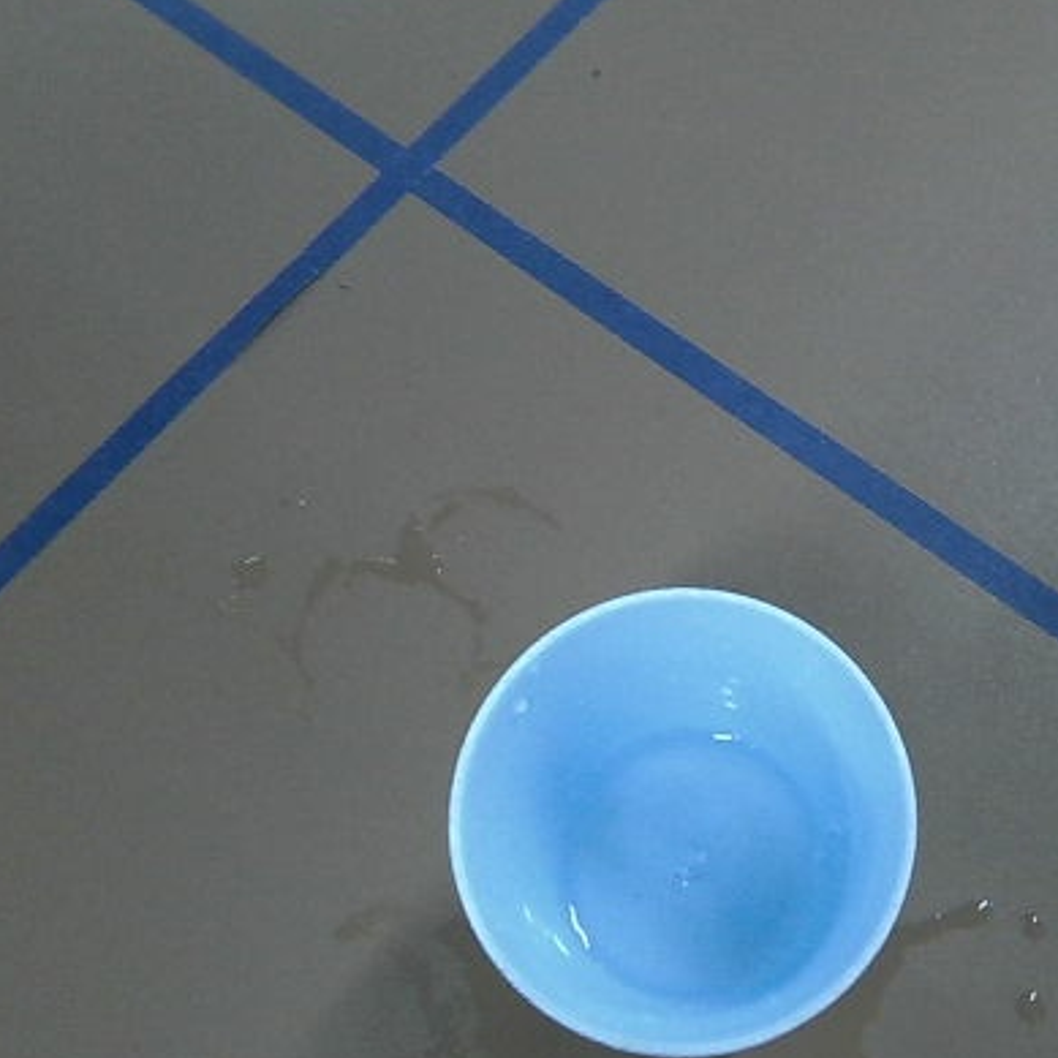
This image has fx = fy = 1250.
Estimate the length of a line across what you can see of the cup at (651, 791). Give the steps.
Actual span ≈ 7.7 cm
Opposite edges: (518, 658), (847, 987)
Span in pixels = √((847 − 518)² + (987 − 658)²) = 465 px
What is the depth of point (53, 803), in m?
0.296
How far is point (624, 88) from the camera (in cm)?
35.1
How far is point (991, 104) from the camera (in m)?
0.344
